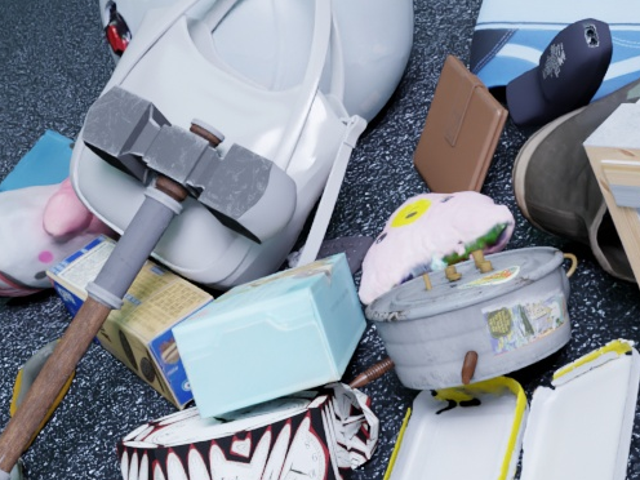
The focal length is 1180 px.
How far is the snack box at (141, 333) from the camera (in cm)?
83.3
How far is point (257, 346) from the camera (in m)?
0.63
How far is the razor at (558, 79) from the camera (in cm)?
69.4
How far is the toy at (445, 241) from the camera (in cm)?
72.7
